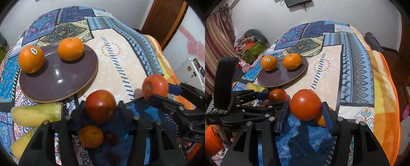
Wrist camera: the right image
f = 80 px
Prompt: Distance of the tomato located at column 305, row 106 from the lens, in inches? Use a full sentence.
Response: From the lens, the tomato located at column 305, row 106 is about 4 inches away.

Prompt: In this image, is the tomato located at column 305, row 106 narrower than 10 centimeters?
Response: yes

